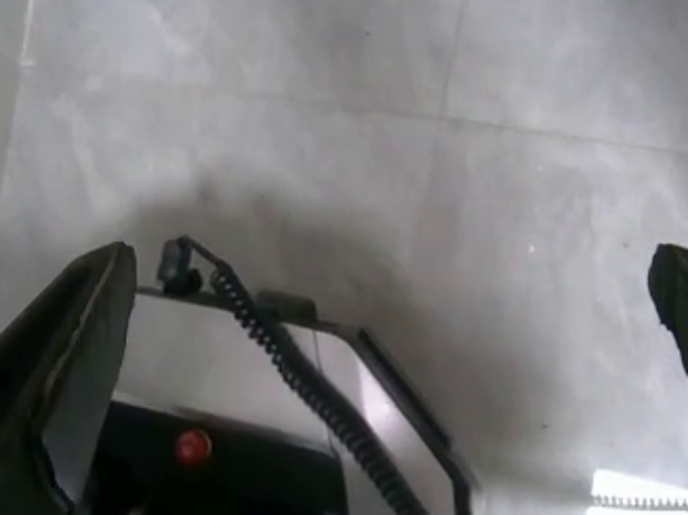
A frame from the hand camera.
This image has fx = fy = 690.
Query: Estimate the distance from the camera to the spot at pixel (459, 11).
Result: about 766 millimeters
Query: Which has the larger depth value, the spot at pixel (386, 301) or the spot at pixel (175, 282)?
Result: the spot at pixel (386, 301)
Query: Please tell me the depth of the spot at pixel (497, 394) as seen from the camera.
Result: about 746 millimeters
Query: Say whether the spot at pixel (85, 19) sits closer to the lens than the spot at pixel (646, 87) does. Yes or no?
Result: no
